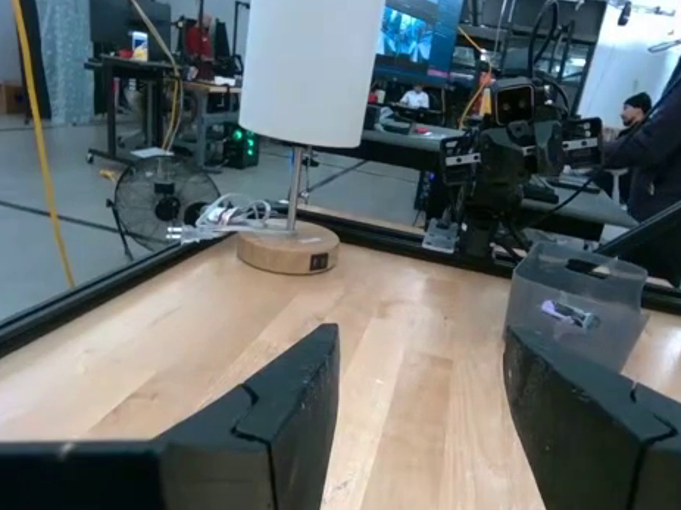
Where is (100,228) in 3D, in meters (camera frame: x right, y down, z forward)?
(-1.457, -0.161, 3.007)

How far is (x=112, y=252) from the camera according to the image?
8.889 feet

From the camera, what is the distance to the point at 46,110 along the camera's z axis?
482.2cm

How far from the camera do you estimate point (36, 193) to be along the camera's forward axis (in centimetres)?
344.2

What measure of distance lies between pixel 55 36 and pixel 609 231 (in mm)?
5198

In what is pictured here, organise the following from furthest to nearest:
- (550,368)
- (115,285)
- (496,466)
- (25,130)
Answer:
(25,130) > (115,285) > (496,466) > (550,368)

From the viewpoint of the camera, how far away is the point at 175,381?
38.8 cm

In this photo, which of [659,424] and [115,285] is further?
[115,285]

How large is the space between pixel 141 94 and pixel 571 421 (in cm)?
479.4

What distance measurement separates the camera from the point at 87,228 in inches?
117.72

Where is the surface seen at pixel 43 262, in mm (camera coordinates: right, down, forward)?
(-1507, 38, 2522)

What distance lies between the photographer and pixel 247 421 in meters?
0.065

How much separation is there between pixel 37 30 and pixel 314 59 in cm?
506.7

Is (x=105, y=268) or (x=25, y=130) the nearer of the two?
(x=105, y=268)

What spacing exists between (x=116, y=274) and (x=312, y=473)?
0.501 meters

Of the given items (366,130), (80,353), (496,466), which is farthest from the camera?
(366,130)

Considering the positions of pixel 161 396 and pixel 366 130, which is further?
pixel 366 130

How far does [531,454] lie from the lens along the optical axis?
0.089 meters

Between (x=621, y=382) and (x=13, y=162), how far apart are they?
4885 millimetres

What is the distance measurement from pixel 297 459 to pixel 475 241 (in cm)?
69.3

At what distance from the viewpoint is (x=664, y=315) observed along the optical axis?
2.159ft

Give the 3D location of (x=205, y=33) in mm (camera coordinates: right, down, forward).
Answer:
(-1105, -1826, 3991)

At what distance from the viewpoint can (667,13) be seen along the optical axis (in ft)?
11.969
